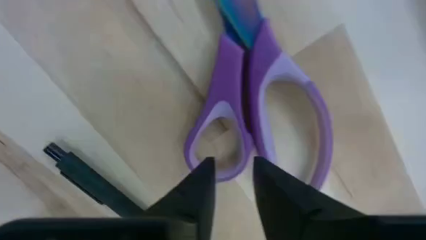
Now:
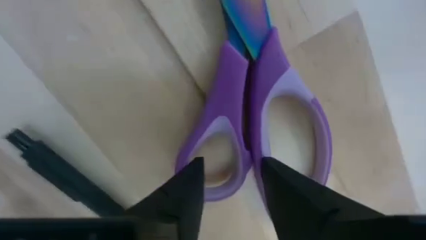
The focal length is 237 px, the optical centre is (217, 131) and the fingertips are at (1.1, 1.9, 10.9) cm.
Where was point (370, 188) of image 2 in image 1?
[372, 187]
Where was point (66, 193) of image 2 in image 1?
[93, 197]
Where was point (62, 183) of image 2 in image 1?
[90, 189]
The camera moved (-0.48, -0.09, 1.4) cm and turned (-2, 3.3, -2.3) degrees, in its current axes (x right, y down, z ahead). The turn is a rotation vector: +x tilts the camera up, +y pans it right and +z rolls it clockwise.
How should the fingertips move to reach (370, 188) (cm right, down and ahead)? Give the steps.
Match in image 1: (372, 187)
Lens distortion: small
Corrected for the turn = (372, 187) rotated by (2, -3.3, 2.3) degrees = (350, 182)
Parallax in x = 350 - 370 = -20 px
Pixels from centre = 350 - 217 = 133 px
Depth = (focal length * move right - pixels from centre * move ahead) / parallax = (237 * (-0.48) - 133 * 1.4) / (-20) = (-113.76 - 186.2) / (-20) = -299.96 / (-20) = 15.0 cm
Right of the camera = (x - centre x) * depth / focal length = (370 - 217) * 15.0 / 237 = 9.7 cm
Down from the camera = (y - centre y) * depth / focal length = (188 - 131) * 15.0 / 237 = 3.6 cm
Offset = (right, down, depth) - fingertips = (9.7, 3.6, 15.0) - (1.1, 1.9, 10.9) = (8.6, 1.7, 4.1) cm
Is that point where the fingertips would close? no
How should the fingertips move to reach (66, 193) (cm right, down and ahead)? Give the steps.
Match in image 1: (93, 197)
Lens distortion: small
Corrected for the turn = (93, 197) rotated by (2, -3.3, 2.3) degrees = (74, 185)
Parallax in x = 74 - 66 = 8 px, too small to triangulate
Depth ~ 11.1 cm
Right of the camera = (x - centre x) * depth / focal length = (66 - 217) * 11.1 / 237 = -7.1 cm
Down from the camera = (y - centre y) * depth / focal length = (193 - 131) * 11.1 / 237 = 2.9 cm
Offset = (right, down, depth) - fingertips = (-7.1, 2.9, 11.1) - (1.1, 1.9, 10.9) = (-8.2, 1.0, 0.2) cm
Is that point where the fingertips would close? no
